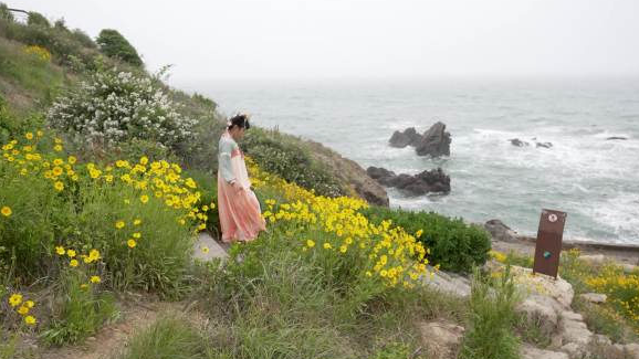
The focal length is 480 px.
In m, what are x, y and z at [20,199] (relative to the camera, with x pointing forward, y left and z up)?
(3.63, 2.32, -0.15)

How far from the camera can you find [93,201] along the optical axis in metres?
4.76

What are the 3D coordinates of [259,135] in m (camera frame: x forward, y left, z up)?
(16.05, 2.04, 1.49)

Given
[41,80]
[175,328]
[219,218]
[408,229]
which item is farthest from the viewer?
[41,80]

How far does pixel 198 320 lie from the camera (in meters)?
3.89

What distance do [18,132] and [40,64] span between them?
12354mm

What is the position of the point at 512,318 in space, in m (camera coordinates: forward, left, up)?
(4.53, -1.80, -1.30)

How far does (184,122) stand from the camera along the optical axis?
1099cm

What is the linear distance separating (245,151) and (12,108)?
6280mm

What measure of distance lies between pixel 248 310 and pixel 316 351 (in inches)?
27.8

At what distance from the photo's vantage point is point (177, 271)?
439 cm

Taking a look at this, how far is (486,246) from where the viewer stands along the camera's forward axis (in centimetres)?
971

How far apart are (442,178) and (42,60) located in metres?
24.3

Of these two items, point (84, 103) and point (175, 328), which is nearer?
point (175, 328)

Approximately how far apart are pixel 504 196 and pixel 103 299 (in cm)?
3114

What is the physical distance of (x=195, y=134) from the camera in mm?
10669

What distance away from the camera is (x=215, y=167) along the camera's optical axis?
36.0 ft

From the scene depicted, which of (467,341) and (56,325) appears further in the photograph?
(467,341)

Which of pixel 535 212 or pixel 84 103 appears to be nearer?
pixel 84 103

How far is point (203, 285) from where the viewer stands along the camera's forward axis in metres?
4.26

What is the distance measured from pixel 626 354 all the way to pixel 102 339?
20.8 ft

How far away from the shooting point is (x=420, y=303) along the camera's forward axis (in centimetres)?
513

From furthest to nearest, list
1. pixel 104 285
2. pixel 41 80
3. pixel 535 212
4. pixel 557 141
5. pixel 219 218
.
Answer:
pixel 557 141 > pixel 535 212 > pixel 41 80 > pixel 219 218 > pixel 104 285
